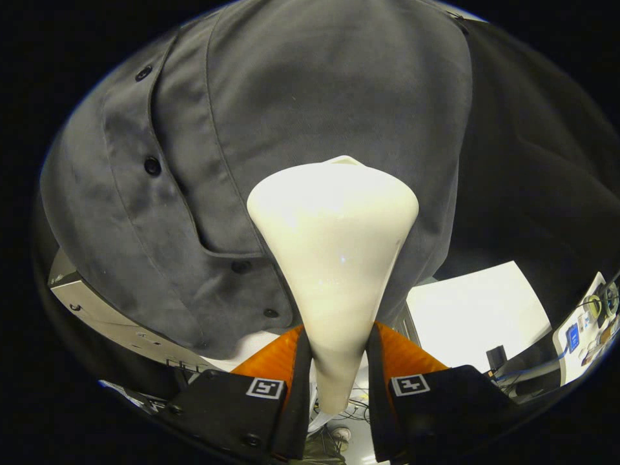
the cream-white garment steamer range from camera: 12.0 centimetres
depth at the spot at pixel (402, 161): 15.3 centimetres
